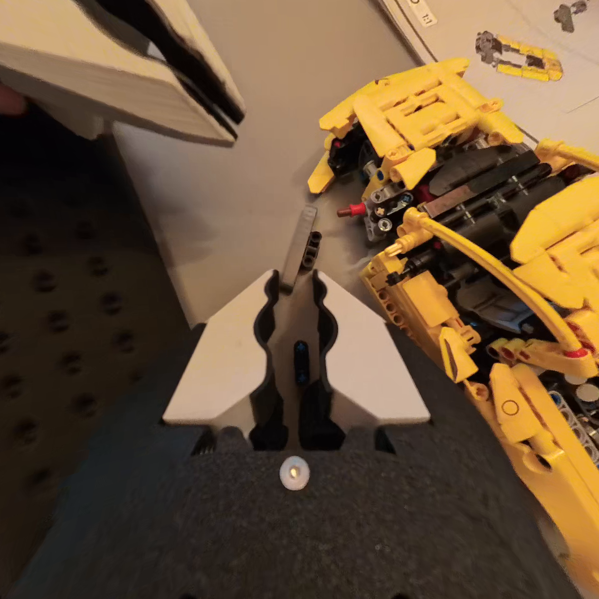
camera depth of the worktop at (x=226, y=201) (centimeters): 16
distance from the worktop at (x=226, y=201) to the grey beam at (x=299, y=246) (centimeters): 6
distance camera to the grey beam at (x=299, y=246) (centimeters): 15
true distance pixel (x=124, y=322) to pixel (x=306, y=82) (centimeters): 19
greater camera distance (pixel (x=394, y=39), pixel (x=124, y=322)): pixel (x=394, y=39)
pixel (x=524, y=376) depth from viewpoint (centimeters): 10
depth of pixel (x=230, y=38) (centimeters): 18
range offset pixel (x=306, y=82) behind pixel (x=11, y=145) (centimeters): 4
